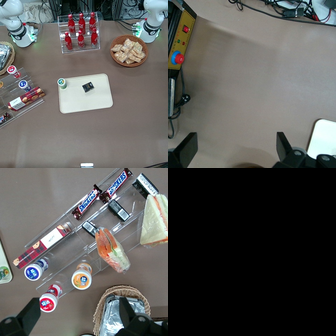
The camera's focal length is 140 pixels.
Q1. Need to align with the red-lidded cup seen at (x=48, y=301): what's my horizontal and vertical correction? Use cm. Return JSON. Positive means left and up.
A1. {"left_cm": 11.2, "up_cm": -11.9}

Q2. What's the along-axis gap between the gripper tips and the red-lidded cup seen at (x=48, y=301)? Use cm. Return JSON.
A2. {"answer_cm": 22.2}

